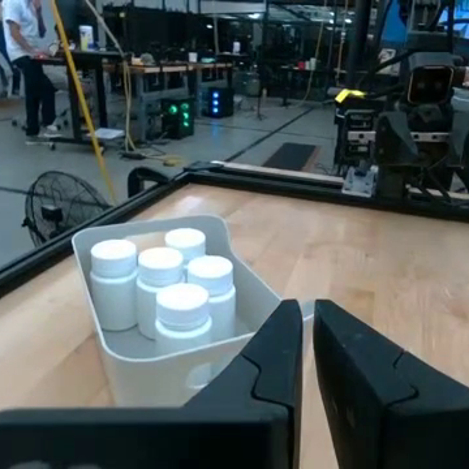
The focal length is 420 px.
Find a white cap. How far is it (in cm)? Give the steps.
Location: (115, 252)
Endpoints: (91, 258), (136, 258)
Apparent span = 136 - 91 = 45 px
True span ≈ 3.4 cm
Depth = focal length · true span / apparent span = 420 · 3.4 / 45 = 31.7 cm
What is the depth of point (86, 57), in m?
4.334
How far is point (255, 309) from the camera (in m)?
0.362
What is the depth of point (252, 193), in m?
0.765
